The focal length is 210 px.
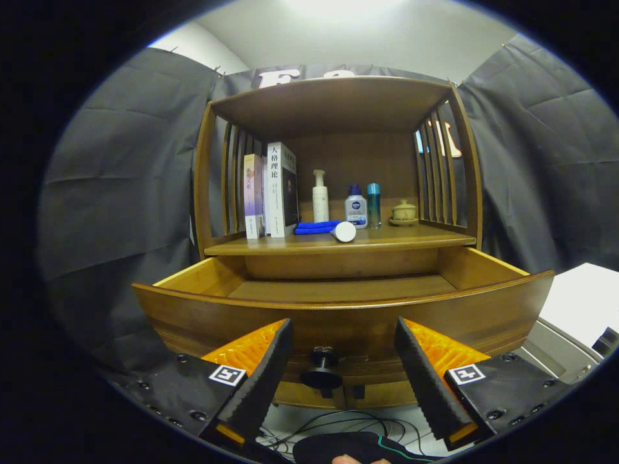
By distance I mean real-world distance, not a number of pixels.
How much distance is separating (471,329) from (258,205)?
51.4 cm

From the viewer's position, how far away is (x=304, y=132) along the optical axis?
2.093ft

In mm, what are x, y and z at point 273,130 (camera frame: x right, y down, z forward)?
(-131, -371, 602)

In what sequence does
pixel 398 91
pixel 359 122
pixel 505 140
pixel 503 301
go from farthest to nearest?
pixel 505 140 → pixel 359 122 → pixel 398 91 → pixel 503 301

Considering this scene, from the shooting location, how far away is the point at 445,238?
0.328m

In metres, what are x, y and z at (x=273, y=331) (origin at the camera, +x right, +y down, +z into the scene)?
(-0.027, 0.075, 0.125)

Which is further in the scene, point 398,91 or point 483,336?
point 398,91

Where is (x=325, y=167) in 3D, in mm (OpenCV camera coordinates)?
(48, -249, 677)

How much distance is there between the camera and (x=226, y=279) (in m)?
0.421

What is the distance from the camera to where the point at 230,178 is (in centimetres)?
52.3

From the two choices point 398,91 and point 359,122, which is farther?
point 359,122

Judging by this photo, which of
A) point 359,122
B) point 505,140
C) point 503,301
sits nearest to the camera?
point 503,301

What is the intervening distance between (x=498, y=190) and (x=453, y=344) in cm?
118.5

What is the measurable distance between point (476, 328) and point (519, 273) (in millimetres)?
115

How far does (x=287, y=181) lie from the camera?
0.543 m

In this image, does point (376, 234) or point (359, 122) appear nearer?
point (376, 234)

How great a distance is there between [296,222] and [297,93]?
0.411 m

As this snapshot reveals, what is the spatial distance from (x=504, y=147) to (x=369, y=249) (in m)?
1.300

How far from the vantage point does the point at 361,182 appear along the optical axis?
662 millimetres

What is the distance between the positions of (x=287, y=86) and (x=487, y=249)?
1.224m

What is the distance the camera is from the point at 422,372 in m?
0.070

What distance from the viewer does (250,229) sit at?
51.7 cm

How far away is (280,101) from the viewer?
417mm
